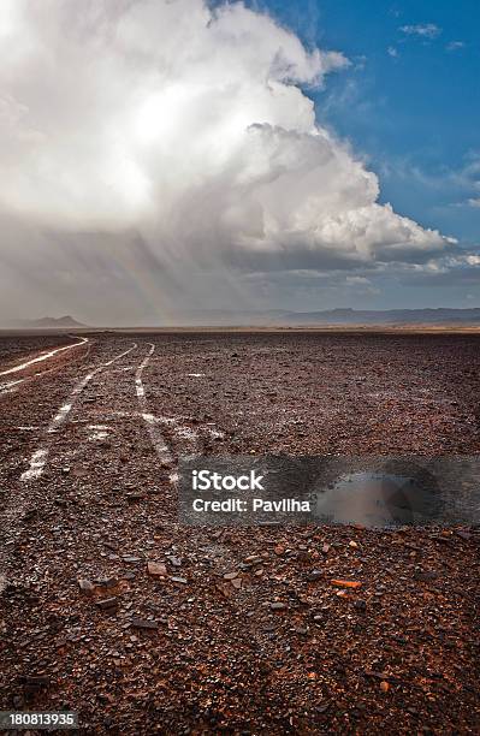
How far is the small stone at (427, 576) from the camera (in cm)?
437.9
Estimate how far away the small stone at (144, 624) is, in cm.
363.9
